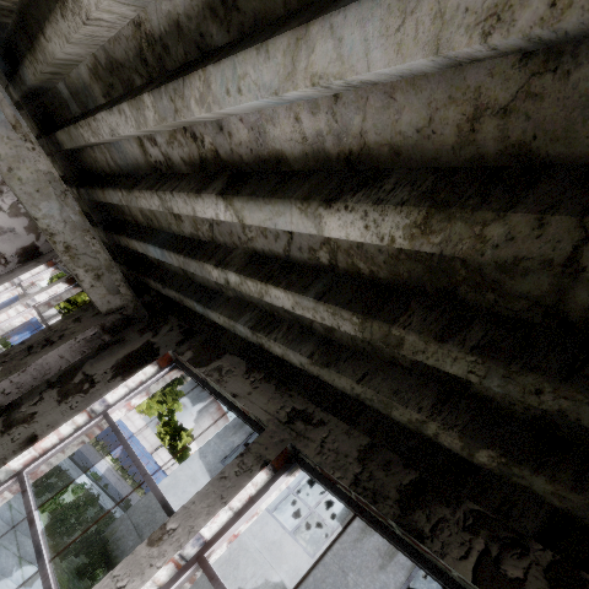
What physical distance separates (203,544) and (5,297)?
27.1 feet

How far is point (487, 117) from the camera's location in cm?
105

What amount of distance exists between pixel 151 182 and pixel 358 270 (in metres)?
1.86

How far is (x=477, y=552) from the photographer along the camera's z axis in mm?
1691

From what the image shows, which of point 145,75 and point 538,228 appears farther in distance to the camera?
point 145,75

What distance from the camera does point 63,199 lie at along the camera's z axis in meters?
4.09

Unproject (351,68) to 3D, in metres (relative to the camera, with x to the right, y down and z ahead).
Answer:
(0.16, -0.61, 1.09)

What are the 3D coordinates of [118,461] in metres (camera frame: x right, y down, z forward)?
(-13.96, 13.41, 31.15)

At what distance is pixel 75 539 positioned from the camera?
12.6 meters

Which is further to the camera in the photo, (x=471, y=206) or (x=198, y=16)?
(x=198, y=16)

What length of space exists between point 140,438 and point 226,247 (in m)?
44.6

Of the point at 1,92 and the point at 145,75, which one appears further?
the point at 1,92

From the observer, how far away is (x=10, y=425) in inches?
150

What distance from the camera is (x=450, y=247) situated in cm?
116

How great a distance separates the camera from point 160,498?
8.73 feet

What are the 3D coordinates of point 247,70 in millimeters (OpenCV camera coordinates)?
(-160, -770, 1411)

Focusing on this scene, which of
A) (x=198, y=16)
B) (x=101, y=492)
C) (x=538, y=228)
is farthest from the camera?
(x=101, y=492)

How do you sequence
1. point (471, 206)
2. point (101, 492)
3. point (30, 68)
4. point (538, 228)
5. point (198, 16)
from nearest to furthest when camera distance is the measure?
point (538, 228), point (471, 206), point (198, 16), point (30, 68), point (101, 492)

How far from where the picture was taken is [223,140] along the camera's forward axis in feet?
6.82

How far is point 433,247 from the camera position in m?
1.21

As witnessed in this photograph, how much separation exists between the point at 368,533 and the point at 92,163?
469 inches

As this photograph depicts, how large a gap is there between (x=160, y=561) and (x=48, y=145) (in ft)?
13.8

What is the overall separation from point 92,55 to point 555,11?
112 inches
